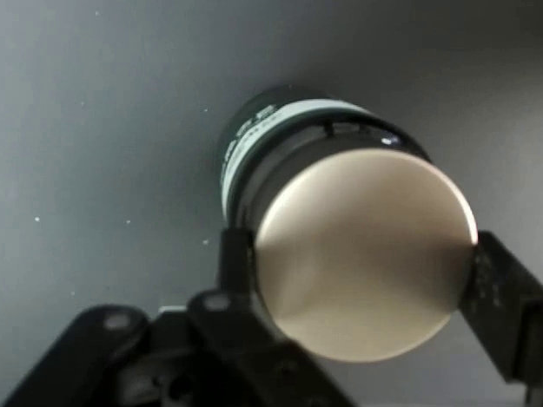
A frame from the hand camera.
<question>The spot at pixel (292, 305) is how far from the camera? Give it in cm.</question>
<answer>The camera is 16.1 cm from the spot at pixel (292, 305).</answer>
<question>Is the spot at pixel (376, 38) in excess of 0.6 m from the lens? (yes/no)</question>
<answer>no</answer>
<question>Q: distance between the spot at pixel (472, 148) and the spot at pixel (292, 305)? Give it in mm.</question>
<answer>Approximately 158 mm.</answer>
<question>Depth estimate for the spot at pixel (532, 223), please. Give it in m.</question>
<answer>I'd say 0.302 m.</answer>
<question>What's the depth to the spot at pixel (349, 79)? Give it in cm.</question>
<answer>Looks like 26.6 cm.</answer>
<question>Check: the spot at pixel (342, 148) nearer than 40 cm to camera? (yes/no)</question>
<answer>yes</answer>
